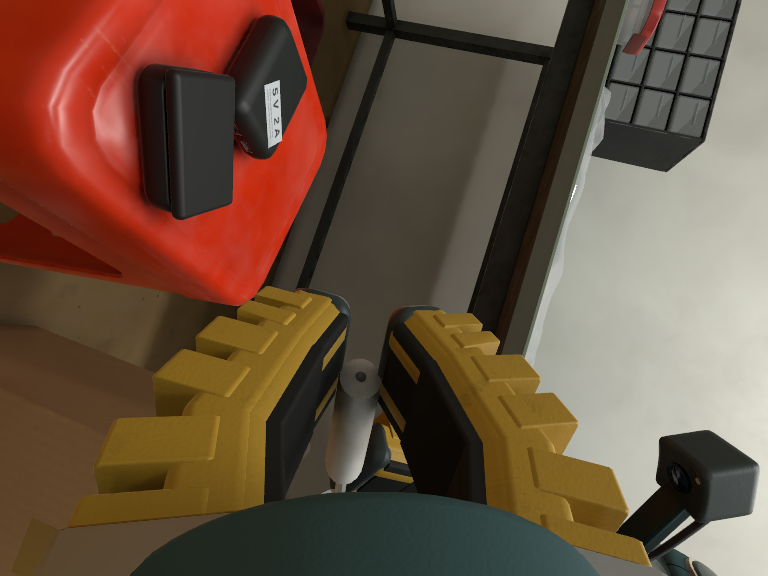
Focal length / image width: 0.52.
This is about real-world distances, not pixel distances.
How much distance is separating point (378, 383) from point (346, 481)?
36mm

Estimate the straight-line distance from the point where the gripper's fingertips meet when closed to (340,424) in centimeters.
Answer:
2.0

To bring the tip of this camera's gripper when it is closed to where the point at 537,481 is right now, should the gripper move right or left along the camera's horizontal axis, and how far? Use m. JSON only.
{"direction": "right", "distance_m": 0.032}

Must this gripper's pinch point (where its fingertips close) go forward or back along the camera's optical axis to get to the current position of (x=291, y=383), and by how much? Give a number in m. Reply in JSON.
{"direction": "back", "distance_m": 0.033}

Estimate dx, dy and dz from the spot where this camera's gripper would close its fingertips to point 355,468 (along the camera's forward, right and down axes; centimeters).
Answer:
(1.2, -0.3, 3.5)

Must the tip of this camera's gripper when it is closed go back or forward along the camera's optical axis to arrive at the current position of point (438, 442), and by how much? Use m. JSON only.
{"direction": "back", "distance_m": 0.027}

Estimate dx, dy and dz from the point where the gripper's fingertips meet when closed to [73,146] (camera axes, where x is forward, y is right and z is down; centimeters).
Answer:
(8.4, -14.5, -9.0)

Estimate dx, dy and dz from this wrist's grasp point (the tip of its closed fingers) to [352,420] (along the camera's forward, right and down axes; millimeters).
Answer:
(0, -3, 16)

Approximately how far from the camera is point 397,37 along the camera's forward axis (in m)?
1.410

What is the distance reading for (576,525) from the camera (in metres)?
0.063

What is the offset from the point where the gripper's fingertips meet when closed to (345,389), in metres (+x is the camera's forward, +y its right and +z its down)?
(-0.001, -0.005, 0.007)

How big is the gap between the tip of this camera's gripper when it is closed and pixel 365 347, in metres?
1.287

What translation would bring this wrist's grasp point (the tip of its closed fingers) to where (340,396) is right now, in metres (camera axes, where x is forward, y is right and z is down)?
(0.001, -0.007, 0.009)

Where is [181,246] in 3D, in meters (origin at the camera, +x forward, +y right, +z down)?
(0.294, -0.144, -0.030)

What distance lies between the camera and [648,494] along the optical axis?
1.200 meters

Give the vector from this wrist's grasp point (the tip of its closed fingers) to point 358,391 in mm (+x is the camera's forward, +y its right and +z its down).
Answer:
(-1, -1, 7)

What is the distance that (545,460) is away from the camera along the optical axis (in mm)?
74

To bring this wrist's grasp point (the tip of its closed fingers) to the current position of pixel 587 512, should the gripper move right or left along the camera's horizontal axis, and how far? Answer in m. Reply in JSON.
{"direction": "right", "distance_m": 0.040}
